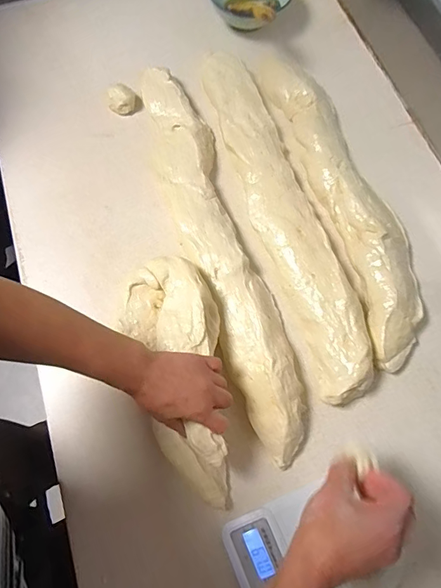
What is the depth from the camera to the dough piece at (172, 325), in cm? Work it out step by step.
Opposite edges: (188, 260), (202, 498)
Physical size across the view ~ 31.4 cm
Size in pixels = sqrt((202 - 188)**2 + (498 - 260)**2) = 238 px
Focal length ~ 410 px
Distance = focal length * physical size / size in pixels = 410 * 31.4 / 238 = 54.1 cm
